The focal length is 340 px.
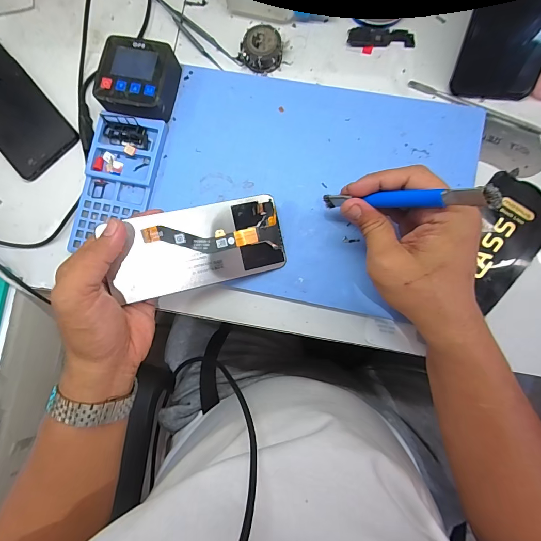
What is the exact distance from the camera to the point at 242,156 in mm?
345

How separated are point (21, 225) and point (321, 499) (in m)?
0.40

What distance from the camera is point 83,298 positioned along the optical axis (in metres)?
0.23

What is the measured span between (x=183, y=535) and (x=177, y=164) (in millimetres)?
313

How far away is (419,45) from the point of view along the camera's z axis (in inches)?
14.05

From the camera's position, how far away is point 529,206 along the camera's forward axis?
0.33 metres

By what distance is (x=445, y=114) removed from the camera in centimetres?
33.7

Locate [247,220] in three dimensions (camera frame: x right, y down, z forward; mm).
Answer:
(-22, -47, 314)

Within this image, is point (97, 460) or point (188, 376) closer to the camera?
point (97, 460)

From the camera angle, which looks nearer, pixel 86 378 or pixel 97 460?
pixel 86 378

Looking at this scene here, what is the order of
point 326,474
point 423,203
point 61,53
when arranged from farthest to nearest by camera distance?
point 61,53
point 326,474
point 423,203

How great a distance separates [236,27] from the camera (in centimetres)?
37.0

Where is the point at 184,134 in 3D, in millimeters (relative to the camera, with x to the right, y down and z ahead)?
(-90, -142, 350)

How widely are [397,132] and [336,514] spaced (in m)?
0.35

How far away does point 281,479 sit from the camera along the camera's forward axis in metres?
0.27

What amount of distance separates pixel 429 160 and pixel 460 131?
4.2 cm

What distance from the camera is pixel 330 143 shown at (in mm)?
341

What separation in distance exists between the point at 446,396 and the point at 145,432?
0.36 m

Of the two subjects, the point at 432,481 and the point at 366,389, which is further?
the point at 366,389

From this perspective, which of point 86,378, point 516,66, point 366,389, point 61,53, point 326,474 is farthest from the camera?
point 366,389

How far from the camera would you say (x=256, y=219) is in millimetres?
316

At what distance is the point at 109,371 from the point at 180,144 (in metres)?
0.23

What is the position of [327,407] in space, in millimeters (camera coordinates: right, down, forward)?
(58, 141, 346)
